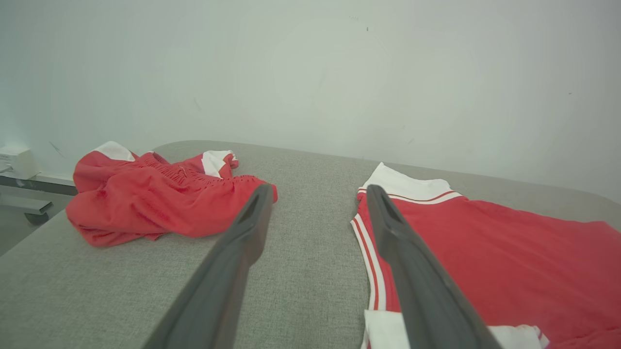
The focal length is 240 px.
> Could you work out the distance between the point at (337, 247) and the point at (245, 156)?
a) 112 cm
b) 26 cm
c) 235 cm
d) 54 cm
b
> Could you work out the distance between the point at (193, 230) and the point at (556, 297)?
a) 77 cm
b) 38 cm
c) 19 cm
b
> Could you work out the distance between the point at (510, 113) and the point at (107, 120)?
a) 110 cm
b) 53 cm
c) 228 cm
a
> The point at (269, 101) or the point at (556, 297), farther from camera?
a) the point at (269, 101)
b) the point at (556, 297)
a
> Need the closer of the point at (510, 113) and the point at (193, 230) to the camera.
a) the point at (510, 113)
b) the point at (193, 230)
b
> i need the depth for the point at (337, 247)
a) 37 cm
b) 25 cm
c) 17 cm
b
